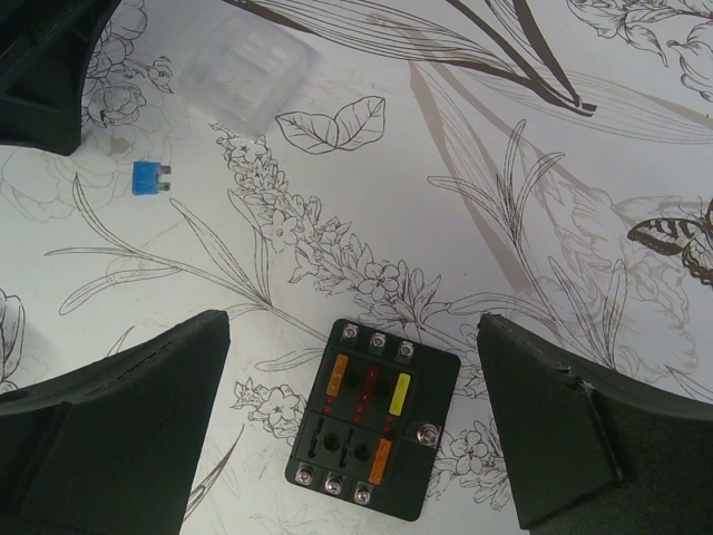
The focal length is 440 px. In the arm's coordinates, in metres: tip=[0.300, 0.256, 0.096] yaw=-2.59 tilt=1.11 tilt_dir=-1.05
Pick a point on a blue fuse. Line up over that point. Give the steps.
Blue fuse: at (147, 183)
Going straight down, the gripper lands at: (340, 339)
Gap right in the picture: about -0.108 m
Gap up in the picture: about 0.086 m
Picture right, in the arm's axes = (cos(yaw), sin(yaw)) = (cos(-2.59), sin(-2.59)) = (-0.852, -0.524)
Picture up, in the arm's axes = (-sin(yaw), cos(yaw)) = (0.524, -0.852)
Move = gap right * picture right + gap up * picture up = -0.108 * (-0.852, -0.524) + 0.086 * (0.524, -0.852) = (0.137, -0.017) m
Goal = tip + move = (0.300, 0.256) + (0.137, -0.017) = (0.437, 0.239) m
Distance to move = sqrt(0.137^2 + (-0.017)^2) = 0.138 m
Lined up before moving (within 0.02 m)? 0.138 >= 0.02, so no
